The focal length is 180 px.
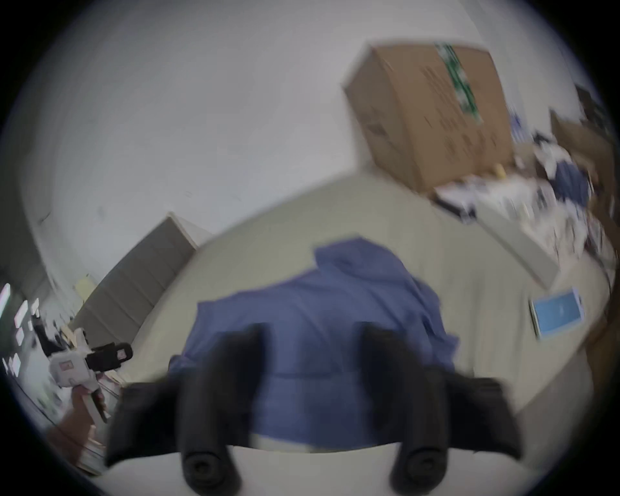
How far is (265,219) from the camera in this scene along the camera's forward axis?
1.16m

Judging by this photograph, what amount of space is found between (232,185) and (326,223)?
80.5 cm

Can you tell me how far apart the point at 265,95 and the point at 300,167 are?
0.50 meters

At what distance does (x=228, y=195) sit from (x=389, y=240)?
111.7 cm

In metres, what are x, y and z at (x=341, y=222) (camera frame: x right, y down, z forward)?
(0.117, -0.094, 0.656)

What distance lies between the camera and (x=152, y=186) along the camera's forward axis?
3.661 ft

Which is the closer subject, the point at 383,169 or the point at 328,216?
the point at 328,216

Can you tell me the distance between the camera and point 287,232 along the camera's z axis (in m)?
0.81

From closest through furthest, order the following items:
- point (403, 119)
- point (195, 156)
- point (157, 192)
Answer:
point (403, 119) → point (195, 156) → point (157, 192)

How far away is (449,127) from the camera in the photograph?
379mm

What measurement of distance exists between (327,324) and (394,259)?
0.18 meters

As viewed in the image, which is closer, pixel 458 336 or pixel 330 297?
pixel 458 336

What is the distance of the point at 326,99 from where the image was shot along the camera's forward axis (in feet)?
2.70

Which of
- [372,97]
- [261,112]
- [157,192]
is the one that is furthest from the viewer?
[157,192]

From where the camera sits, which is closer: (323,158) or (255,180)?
(323,158)

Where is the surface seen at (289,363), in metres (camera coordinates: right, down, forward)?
(-0.033, 0.190, 0.265)

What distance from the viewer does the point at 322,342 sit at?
0.930 feet

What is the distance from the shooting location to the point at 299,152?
3.318ft

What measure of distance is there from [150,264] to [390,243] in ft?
4.33

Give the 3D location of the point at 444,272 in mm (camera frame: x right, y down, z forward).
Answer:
(275, 50, 309)

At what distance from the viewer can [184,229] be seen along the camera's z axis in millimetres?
1288

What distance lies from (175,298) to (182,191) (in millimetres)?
816

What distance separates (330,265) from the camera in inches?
16.71
